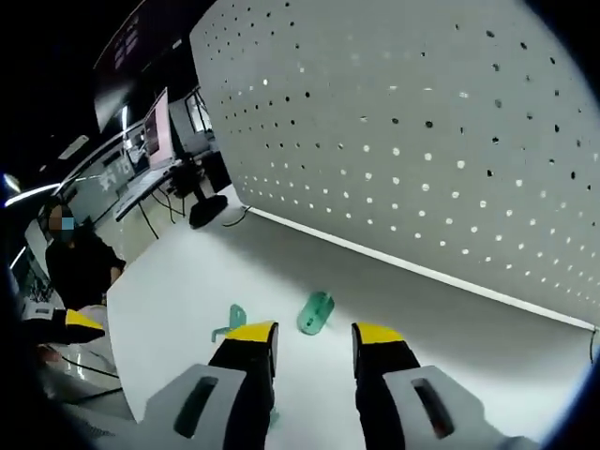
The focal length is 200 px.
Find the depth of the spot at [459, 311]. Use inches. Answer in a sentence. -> The depth at the spot at [459, 311] is 5.6 inches.
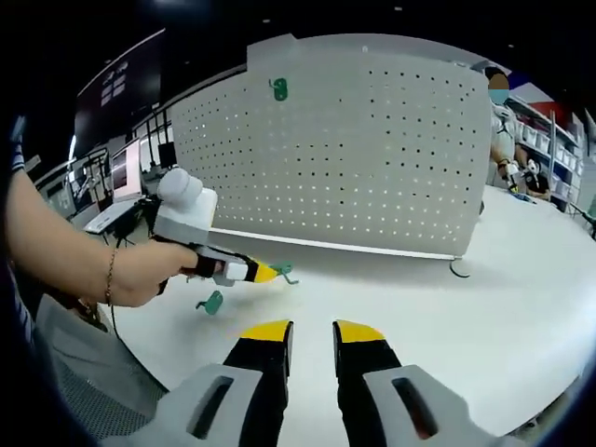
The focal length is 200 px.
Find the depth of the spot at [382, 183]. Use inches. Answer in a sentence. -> The depth at the spot at [382, 183] is 12.3 inches.
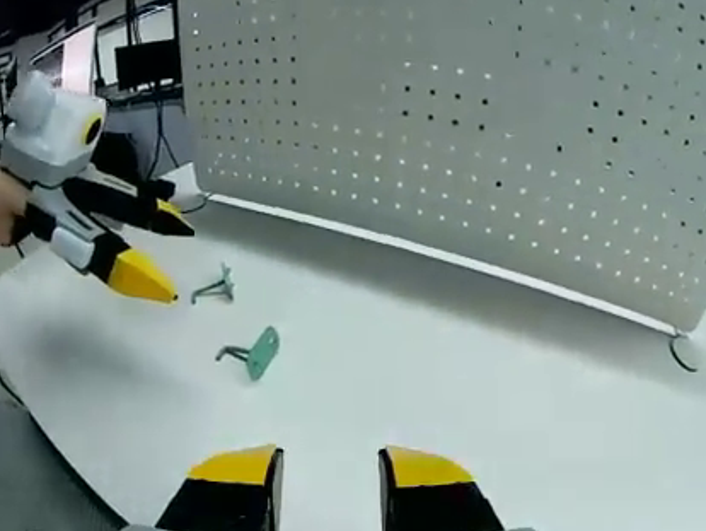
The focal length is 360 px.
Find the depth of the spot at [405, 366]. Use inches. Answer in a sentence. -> The depth at the spot at [405, 366] is 10.7 inches.
